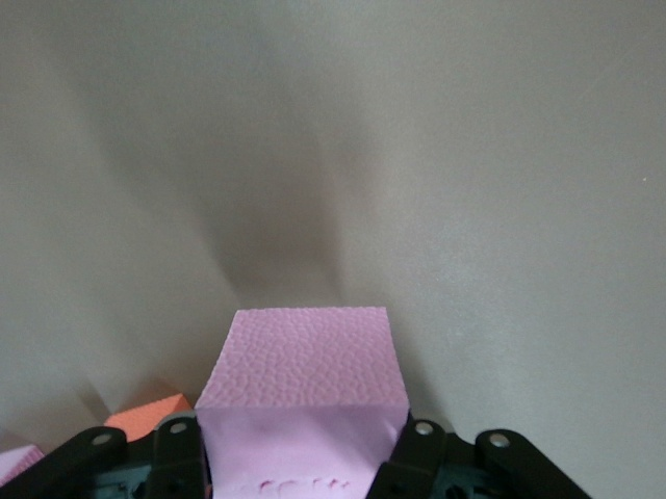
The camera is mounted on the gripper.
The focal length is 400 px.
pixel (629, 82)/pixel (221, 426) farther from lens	pixel (629, 82)
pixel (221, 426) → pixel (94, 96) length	19 cm
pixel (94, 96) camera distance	21 cm
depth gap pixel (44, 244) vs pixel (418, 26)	5 cm
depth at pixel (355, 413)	11 cm
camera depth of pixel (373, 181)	22 cm
